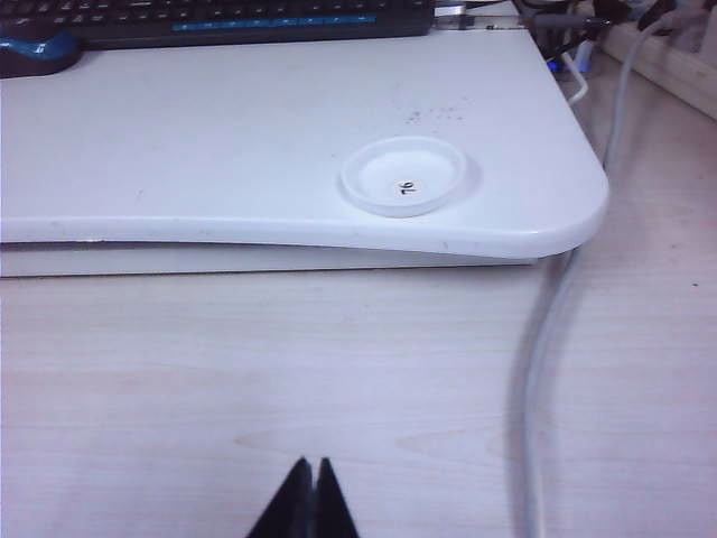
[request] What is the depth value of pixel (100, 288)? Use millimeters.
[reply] 317 mm
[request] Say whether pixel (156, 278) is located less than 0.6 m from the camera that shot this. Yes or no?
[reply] yes
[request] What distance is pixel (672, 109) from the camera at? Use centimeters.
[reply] 43.3 cm
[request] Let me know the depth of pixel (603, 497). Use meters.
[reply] 0.207 m
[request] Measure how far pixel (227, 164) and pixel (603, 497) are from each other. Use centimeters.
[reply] 25.8 cm
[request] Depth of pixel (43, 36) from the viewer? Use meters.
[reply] 0.423 m
